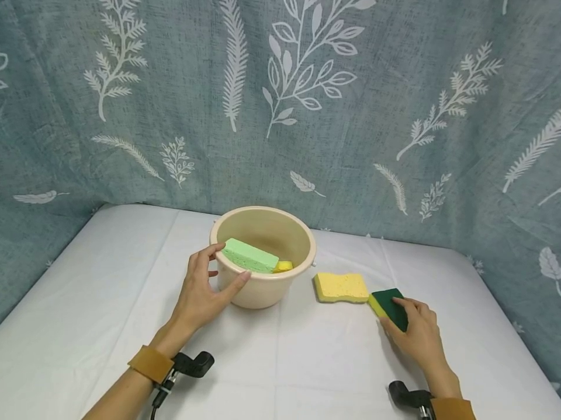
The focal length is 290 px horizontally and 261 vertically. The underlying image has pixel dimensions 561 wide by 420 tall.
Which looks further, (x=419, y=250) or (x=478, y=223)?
(x=419, y=250)

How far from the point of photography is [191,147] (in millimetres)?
632

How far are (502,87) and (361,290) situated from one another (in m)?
0.48

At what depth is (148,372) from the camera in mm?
355

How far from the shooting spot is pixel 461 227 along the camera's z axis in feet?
2.59

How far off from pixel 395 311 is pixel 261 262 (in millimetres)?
310

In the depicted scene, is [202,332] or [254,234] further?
[254,234]

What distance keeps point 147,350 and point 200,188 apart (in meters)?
0.44

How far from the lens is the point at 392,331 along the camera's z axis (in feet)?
1.85

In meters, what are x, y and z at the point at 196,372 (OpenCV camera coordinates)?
(-0.119, 0.256, 0.408)

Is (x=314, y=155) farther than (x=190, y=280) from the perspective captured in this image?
Yes

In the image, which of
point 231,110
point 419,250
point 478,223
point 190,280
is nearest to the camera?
point 190,280

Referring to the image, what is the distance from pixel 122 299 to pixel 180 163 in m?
0.34

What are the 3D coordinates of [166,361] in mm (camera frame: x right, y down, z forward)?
(-148, 219, 370)

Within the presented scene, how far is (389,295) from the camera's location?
0.64 meters

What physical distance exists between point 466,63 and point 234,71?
1.332 ft

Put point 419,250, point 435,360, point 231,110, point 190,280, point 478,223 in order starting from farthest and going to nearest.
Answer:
1. point 419,250
2. point 478,223
3. point 231,110
4. point 435,360
5. point 190,280

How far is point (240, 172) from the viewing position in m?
0.68

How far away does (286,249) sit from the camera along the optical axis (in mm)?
603

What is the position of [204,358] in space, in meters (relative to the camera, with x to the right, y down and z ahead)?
(-0.112, 0.244, 0.425)

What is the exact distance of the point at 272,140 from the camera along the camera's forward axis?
613mm

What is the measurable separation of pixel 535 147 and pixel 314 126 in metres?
0.41

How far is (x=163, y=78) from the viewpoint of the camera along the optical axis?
519mm
